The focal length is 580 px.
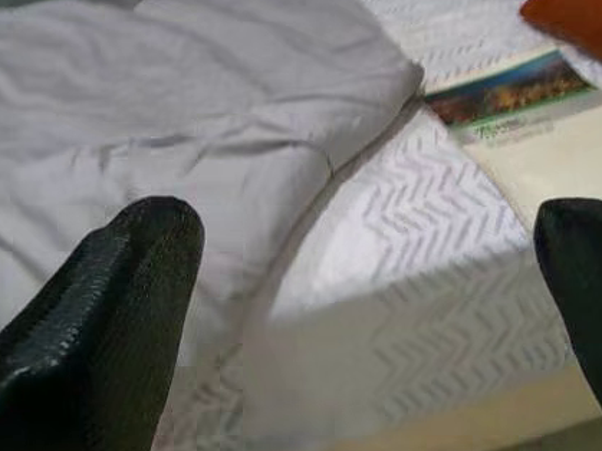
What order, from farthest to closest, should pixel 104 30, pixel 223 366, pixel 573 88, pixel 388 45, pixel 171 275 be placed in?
pixel 104 30, pixel 388 45, pixel 573 88, pixel 223 366, pixel 171 275

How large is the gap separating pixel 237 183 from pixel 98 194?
4.81 inches

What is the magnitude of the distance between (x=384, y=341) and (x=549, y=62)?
42.6 centimetres

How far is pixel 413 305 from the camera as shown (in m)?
0.526

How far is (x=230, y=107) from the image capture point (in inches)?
28.97

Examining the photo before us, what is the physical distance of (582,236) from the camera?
8.6 centimetres

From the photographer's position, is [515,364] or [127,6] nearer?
[515,364]

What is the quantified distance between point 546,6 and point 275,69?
1.283 feet

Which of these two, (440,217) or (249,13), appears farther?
(249,13)

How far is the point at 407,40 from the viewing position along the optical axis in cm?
85.4

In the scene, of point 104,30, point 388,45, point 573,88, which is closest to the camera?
point 573,88

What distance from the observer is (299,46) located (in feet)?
2.801

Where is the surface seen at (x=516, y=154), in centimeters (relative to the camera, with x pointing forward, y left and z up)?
(59.4, -22.5, 7.4)

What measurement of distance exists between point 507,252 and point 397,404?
18.8 centimetres

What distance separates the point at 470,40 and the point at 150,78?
470 mm

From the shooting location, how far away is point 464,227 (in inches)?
21.00

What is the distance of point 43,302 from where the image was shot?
0.230 ft

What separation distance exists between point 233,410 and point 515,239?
29.4cm

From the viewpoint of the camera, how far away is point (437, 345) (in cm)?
55.5

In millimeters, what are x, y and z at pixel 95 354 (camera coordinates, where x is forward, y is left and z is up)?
(66, 22, -14)

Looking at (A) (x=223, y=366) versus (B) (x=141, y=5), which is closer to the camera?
(A) (x=223, y=366)

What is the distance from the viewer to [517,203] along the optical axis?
54.2 centimetres

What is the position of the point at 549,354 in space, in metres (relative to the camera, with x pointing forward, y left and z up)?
(0.592, -0.253, -0.131)
